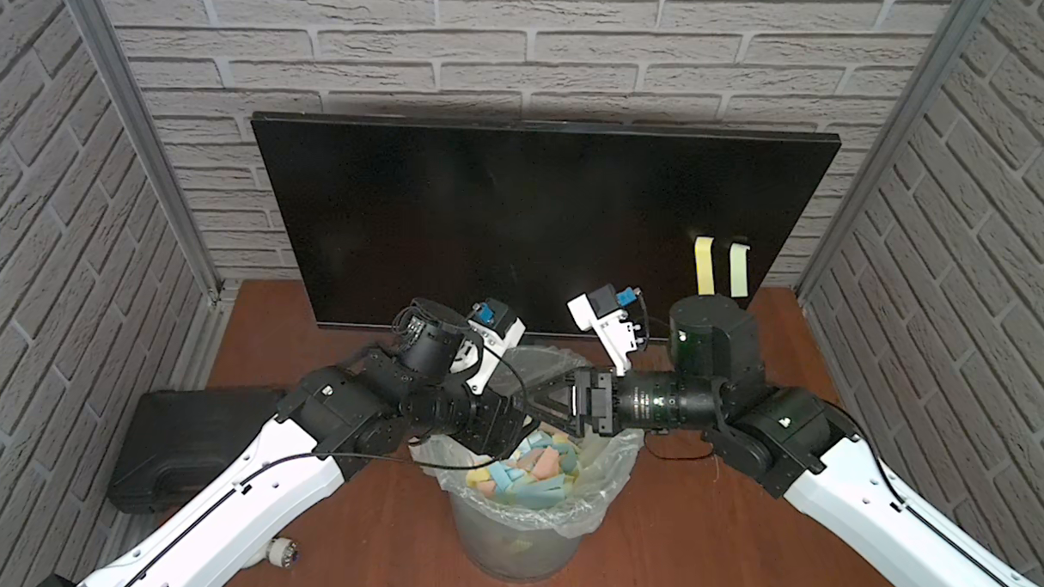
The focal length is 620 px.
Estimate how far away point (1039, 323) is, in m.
0.743
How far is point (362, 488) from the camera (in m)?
0.961
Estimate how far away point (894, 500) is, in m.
0.461
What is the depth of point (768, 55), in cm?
90.9
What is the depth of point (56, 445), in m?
0.810
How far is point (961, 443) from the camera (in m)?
0.866
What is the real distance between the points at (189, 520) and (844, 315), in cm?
114.4
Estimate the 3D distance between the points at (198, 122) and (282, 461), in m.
0.759
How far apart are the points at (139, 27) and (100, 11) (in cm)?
4.8
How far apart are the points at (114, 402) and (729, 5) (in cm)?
105.8
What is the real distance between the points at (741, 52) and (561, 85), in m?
0.262
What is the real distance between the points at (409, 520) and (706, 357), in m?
0.554
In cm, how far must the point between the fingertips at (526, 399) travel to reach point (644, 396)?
12.8
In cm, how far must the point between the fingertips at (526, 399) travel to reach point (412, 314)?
18.4
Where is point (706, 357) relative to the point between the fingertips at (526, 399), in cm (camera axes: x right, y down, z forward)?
14.4, -4.5, -12.5
